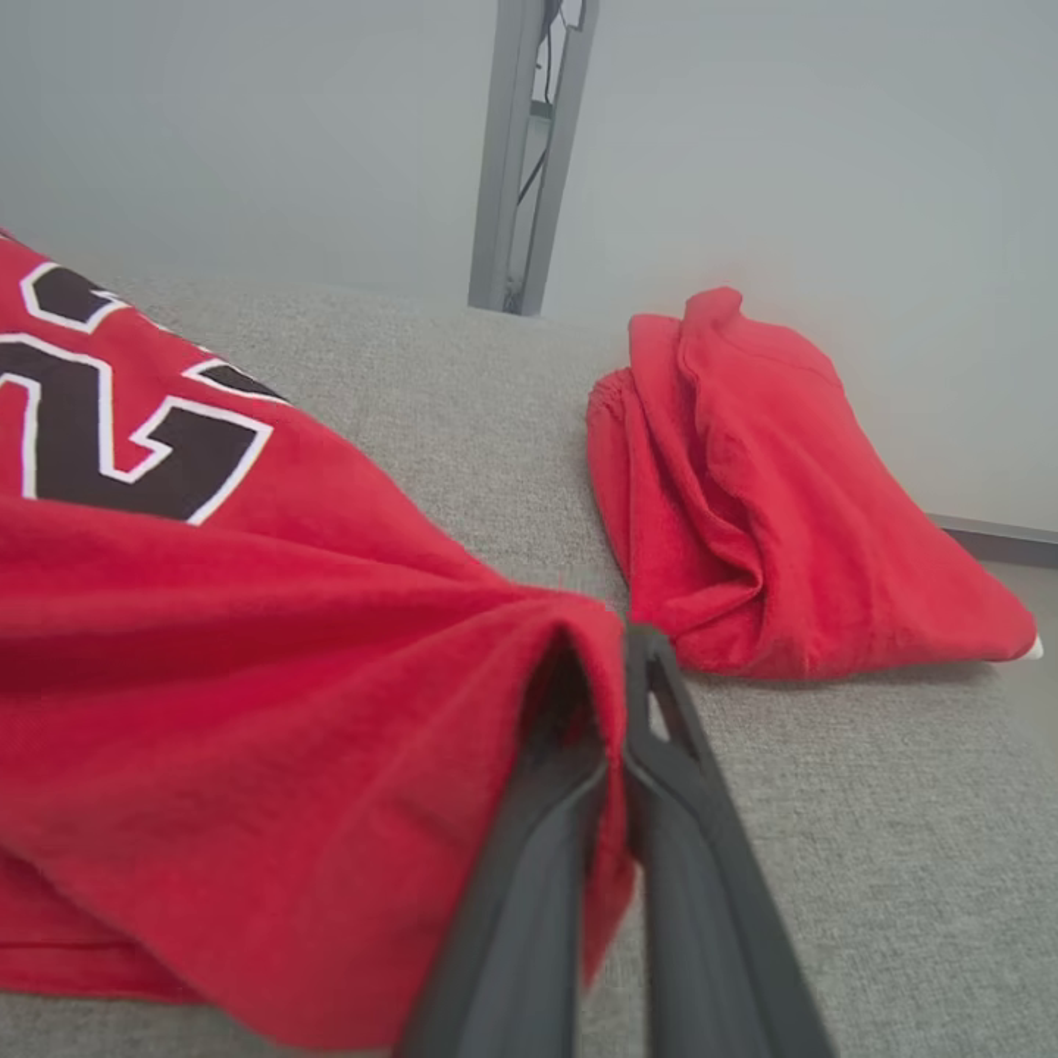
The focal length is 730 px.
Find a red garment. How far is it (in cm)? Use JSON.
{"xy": [93, 739], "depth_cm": 11.5}
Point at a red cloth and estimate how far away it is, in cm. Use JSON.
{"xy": [798, 575], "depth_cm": 21.1}
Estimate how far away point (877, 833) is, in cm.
19.7
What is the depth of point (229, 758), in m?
0.10
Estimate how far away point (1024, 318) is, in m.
0.75
